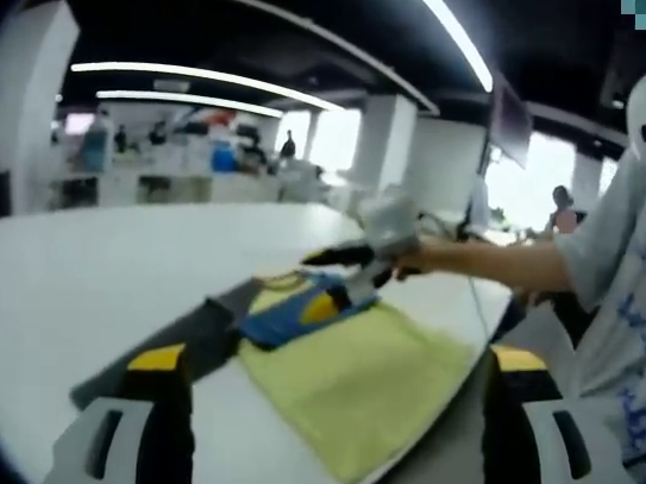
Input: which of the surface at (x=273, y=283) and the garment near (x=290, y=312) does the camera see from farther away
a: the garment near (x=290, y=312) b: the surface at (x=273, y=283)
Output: b: the surface at (x=273, y=283)
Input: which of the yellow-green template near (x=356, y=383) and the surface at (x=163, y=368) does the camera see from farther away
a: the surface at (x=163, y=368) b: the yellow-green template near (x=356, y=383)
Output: b: the yellow-green template near (x=356, y=383)
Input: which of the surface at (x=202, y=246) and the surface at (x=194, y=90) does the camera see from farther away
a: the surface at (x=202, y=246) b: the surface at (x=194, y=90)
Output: b: the surface at (x=194, y=90)
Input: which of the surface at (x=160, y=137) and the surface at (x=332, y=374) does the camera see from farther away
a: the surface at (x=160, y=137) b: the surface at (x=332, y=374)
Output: a: the surface at (x=160, y=137)
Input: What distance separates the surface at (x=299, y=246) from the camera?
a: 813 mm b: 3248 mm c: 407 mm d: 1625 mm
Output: a: 813 mm
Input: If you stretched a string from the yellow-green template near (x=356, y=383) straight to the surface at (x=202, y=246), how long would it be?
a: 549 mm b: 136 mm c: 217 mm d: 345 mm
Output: a: 549 mm
